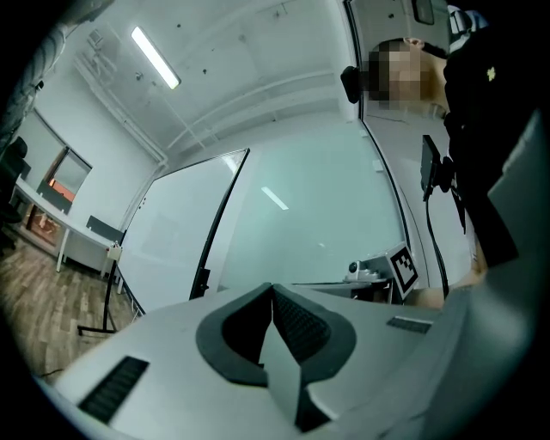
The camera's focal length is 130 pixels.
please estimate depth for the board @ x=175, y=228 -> 19.0 in
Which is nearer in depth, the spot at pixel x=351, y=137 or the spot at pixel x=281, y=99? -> the spot at pixel x=351, y=137
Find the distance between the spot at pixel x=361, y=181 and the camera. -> 22.8 in
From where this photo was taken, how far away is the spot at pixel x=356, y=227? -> 19.6 in
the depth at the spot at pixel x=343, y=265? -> 17.8 in
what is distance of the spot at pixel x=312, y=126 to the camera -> 56.6 in
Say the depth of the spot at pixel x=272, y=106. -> 63.4 in
